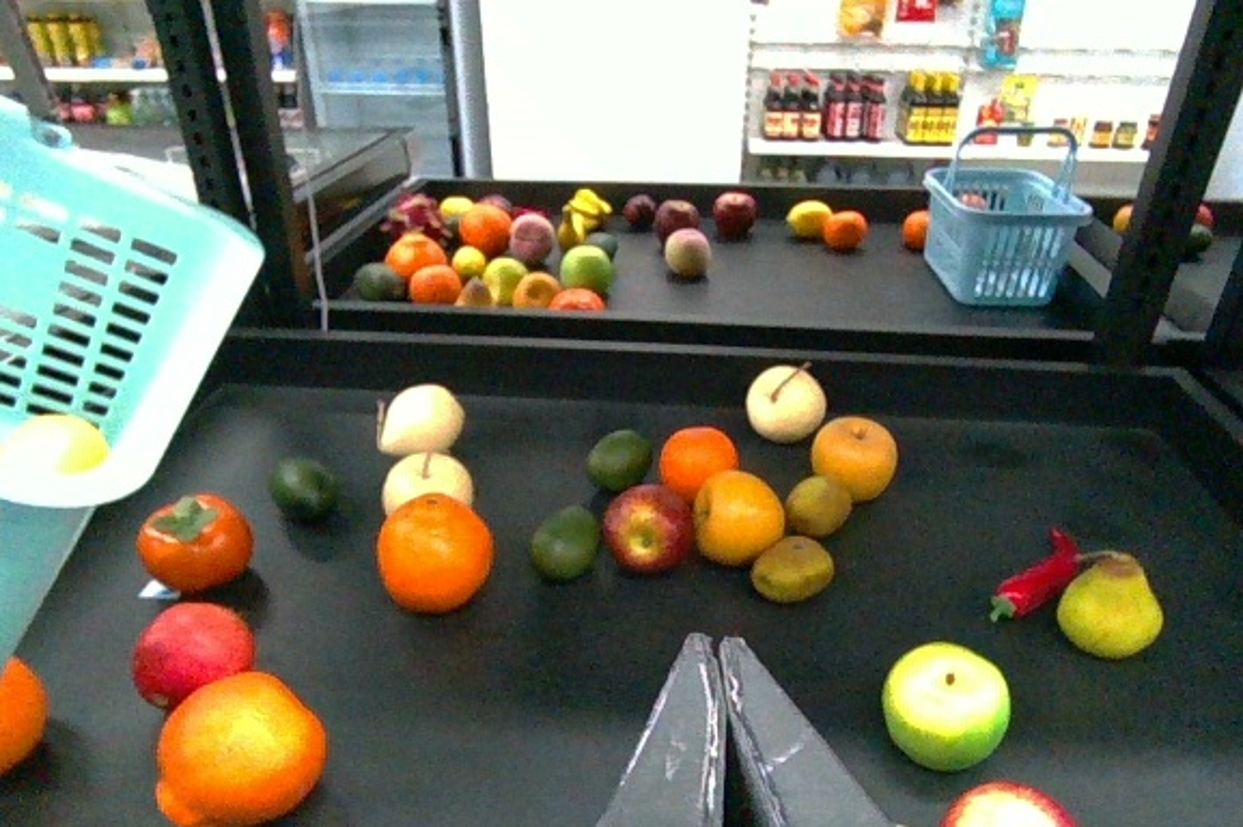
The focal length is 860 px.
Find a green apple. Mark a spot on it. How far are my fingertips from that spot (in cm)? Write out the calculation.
Where the fingertips would meet: pixel (706, 668), depth ≈ 10.0 cm
Green apple: pixel (946, 703), depth ≈ 57.1 cm
Forward = object depth − fingertip depth = 57.1 − 10.0 = 47.1 cm
Right of the fingertips ≈ 19.8 cm
Down from the fingertips ≈ 12.9 cm
Straight-line distance = √(forward² + right² + down²) = √(47.1² + 19.8² + 12.9²) = 52.7 cm
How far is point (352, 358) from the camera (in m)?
1.07
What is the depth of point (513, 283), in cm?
132.6
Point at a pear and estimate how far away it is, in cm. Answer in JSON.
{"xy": [1112, 608], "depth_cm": 66.2}
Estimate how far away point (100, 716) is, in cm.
62.2
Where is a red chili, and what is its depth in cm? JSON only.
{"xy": [1039, 580], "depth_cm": 73.8}
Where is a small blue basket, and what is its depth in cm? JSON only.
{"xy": [1002, 231], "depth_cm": 137.6}
